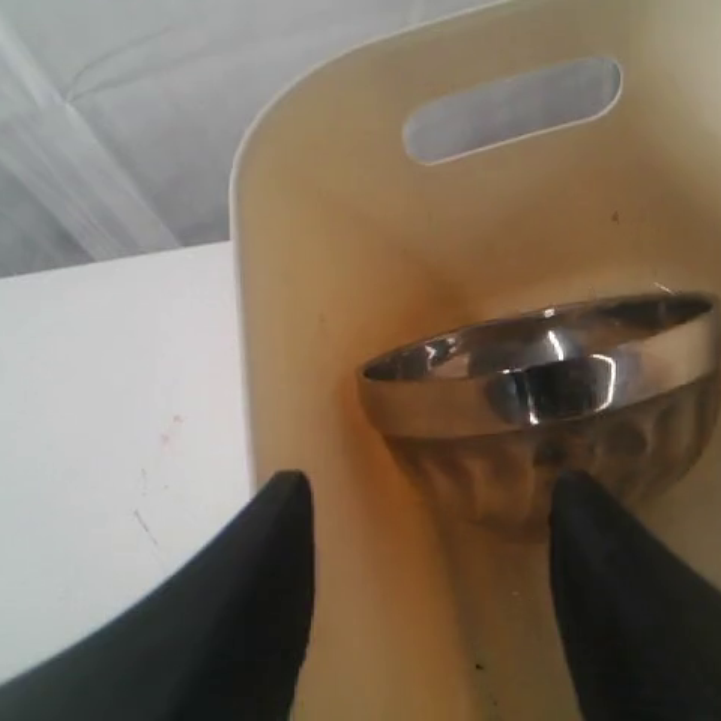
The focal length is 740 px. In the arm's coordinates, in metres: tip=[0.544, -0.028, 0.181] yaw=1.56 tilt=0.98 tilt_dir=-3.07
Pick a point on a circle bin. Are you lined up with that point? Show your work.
Circle bin: at (322, 226)
Where the gripper would land, going straight down: (487, 702)
Gap right in the image ≈ -0.044 m
Gap up in the image ≈ 0.134 m
Image right, in the arm's axes = (cos(yaw), sin(yaw)) = (cos(1.56), sin(1.56)) = (0.011, 1.000)
Image up, in the arm's axes = (-sin(yaw), cos(yaw)) = (-1.000, 0.011)
Move = gap right × image right + gap up × image up = -0.044 × (0.011, 1.000) + 0.134 × (-1.000, 0.011) = (-0.134, -0.043) m
Target = tip + move = (0.544, -0.028) + (-0.134, -0.043) = (0.410, -0.071) m
Length of the move = √((-0.134)² + (-0.043)²) = 0.141 m
Lined up (within 0.02 m)? 0.141 ≥ 0.02, so no
